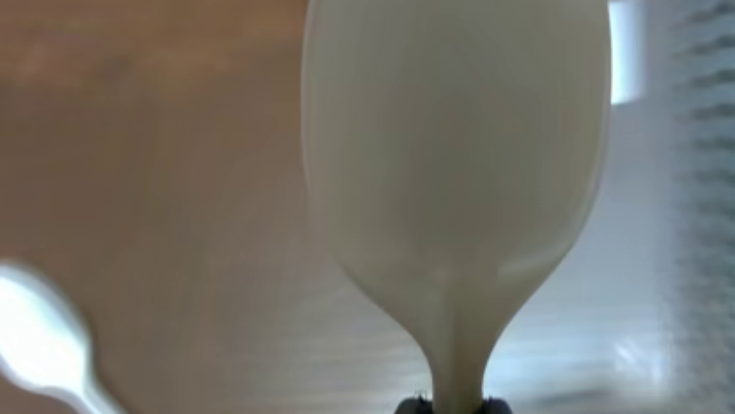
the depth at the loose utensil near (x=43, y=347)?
28.5 cm
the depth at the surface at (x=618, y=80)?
25.7 cm
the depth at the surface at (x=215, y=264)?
27.9 cm
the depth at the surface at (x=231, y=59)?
26.7 cm
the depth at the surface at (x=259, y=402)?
28.6 cm
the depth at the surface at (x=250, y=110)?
26.9 cm
